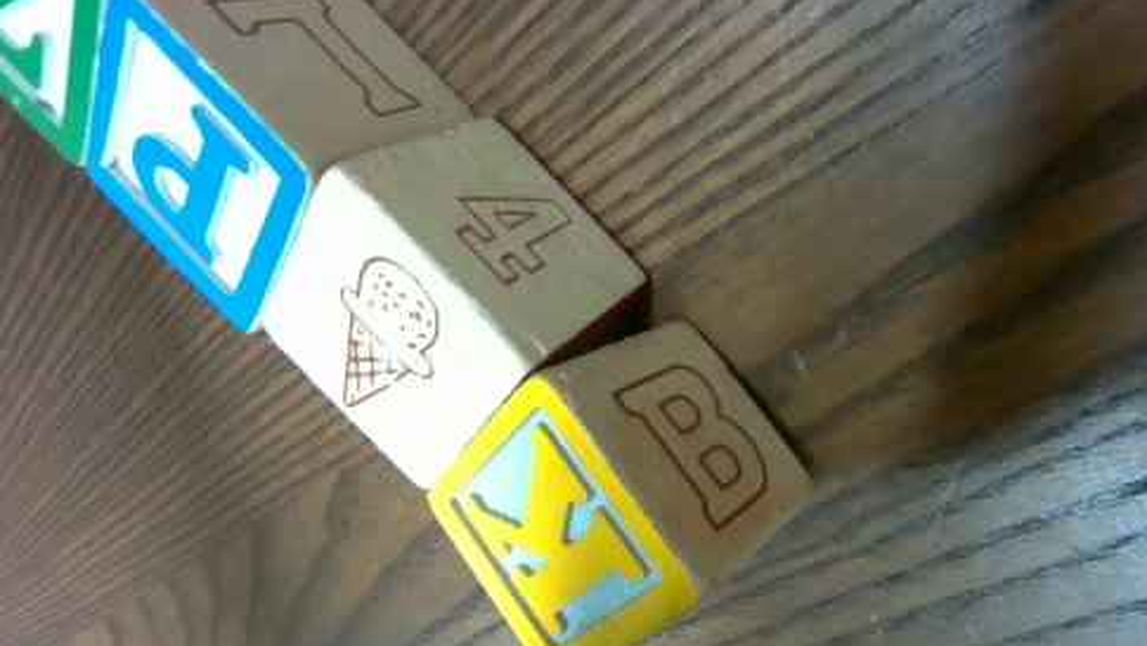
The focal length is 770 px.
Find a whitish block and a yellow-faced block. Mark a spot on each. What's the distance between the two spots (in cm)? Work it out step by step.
Whitish block: pixel (455, 270), depth ≈ 8.8 cm
Yellow-faced block: pixel (627, 479), depth ≈ 8.6 cm
Offset across the image ≈ 3.1 cm
Depth offset = 8.8 - 8.6 = 0.2 cm
Distance = sqrt(offset across the image^2 + depth offset^2) = sqrt(3.1^2 + 0.2^2) = 3.1 cm
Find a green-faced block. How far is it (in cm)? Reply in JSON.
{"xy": [24, 34], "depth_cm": 9.8}
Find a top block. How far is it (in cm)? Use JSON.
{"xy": [261, 84], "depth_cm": 9.0}
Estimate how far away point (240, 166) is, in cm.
9.2
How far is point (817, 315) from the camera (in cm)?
9.8
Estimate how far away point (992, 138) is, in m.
0.080
